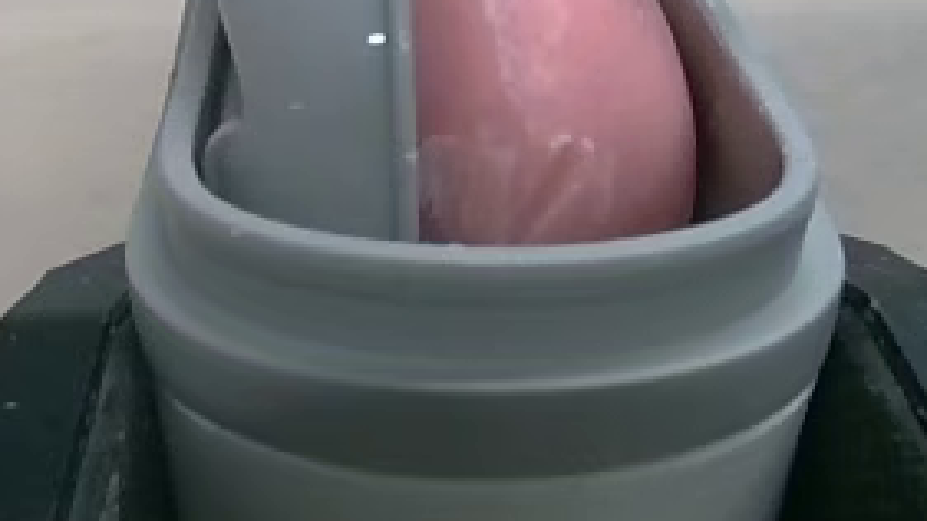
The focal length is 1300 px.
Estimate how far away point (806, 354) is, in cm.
7.2
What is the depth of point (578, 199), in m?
0.076
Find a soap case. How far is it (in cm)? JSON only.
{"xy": [483, 519], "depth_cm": 6.9}
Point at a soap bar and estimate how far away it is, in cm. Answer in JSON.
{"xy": [536, 41], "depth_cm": 7.7}
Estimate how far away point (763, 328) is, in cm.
6.8
